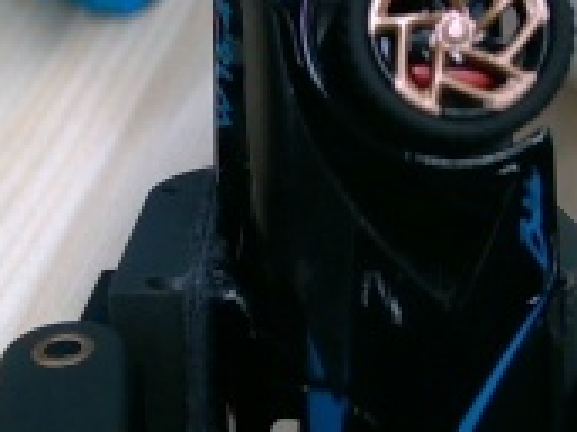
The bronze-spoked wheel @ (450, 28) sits 6.9 centimetres from the camera.
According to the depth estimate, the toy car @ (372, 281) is 7.2 centimetres from the camera.
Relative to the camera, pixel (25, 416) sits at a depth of 6.2 centimetres.
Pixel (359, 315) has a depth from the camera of 7.2 centimetres.
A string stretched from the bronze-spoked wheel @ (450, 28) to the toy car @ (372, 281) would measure 2.5 centimetres.
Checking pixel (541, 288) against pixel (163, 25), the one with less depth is pixel (541, 288).
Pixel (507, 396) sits 7.1 centimetres from the camera.
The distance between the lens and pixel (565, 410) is 7.4 centimetres.
